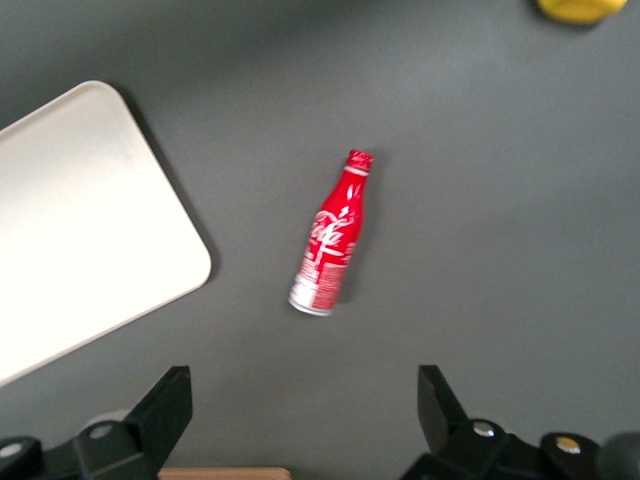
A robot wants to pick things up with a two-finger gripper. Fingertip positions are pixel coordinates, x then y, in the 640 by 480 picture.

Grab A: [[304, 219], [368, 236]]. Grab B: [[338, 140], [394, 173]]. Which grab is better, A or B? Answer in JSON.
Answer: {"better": "A", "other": "off_balance"}

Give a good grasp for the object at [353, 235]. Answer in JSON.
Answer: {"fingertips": [[305, 222], [364, 241]]}

